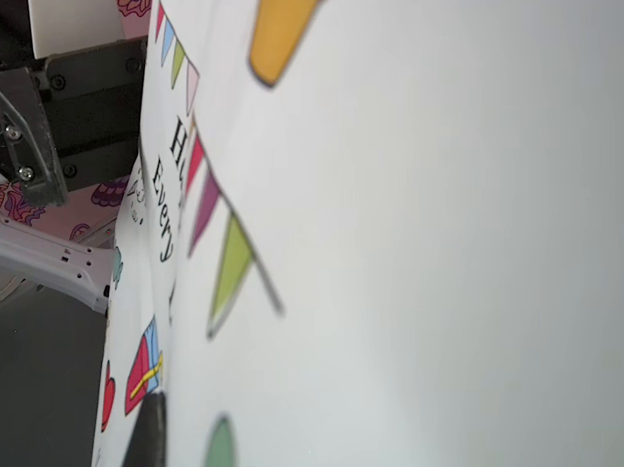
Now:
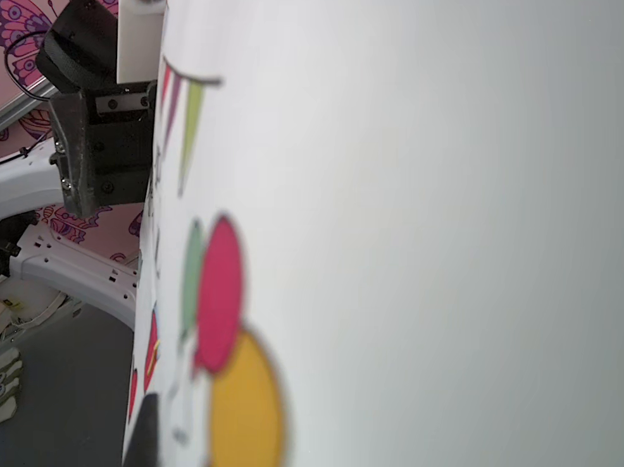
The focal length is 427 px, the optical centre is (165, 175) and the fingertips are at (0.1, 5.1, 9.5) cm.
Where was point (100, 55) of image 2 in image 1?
[18, 20]
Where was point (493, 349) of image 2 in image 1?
out of view
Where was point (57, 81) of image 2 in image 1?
out of view
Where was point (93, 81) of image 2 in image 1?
[10, 51]
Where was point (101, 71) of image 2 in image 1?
[18, 40]
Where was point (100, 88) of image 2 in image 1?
[29, 60]
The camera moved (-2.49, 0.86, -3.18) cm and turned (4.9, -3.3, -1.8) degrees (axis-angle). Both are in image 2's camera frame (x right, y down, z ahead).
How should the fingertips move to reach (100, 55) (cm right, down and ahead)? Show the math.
In image 1: (18, 20)
Lens distortion: small
Without the rotation = (18, 20) rotated by (-4.9, 3.3, 1.8) degrees = (53, 59)
Disparity in x = 53 - 100 = -47 px
Pixels from centre = 53 - 165 = -112 px
Depth = (focal length × move right - pixels from centre × move ahead) / disparity = (427 × (-2.49) - (-112) × (-3.18)) / (-47) = (-1063.23 - 356.16) / (-47) = -1419.39 / (-47) = 30.2 cm
Right of the camera ≈ -4.6 cm
Down from the camera ≈ -7.9 cm
Offset = (right, down, depth) - fingertips = (-4.6, -7.9, 30.2) - (0.1, 5.1, 9.5) = (-4.7, -13.0, 20.7) cm
If I closed now, would that point be between the fingertips? no
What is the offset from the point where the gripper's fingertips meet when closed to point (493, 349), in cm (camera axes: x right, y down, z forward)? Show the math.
In image 1: out of view, so can't triangulate
Estimated depth ≈ 4.5 cm
Right of the camera = (x - centre x) × depth / focal length = (493 - 165) × 4.5 / 427 = 3.5 cm
Down from the camera = (y - centre y) × depth / focal length = (349 - 175) × 4.5 / 427 = 1.8 cm
Offset = (right, down, depth) - fingertips = (3.5, 1.8, 4.5) - (0.1, 5.1, 9.5) = (3.4, -3.3, -5.0) cm
If I closed now, would that point be between the fingertips? no
